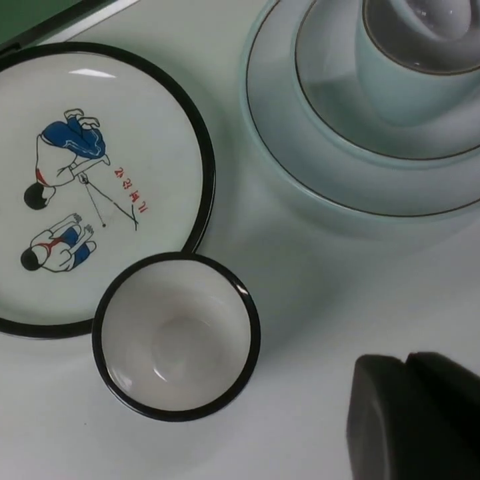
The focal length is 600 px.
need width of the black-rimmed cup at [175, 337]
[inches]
3.0 inches
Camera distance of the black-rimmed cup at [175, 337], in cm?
33.2 centimeters
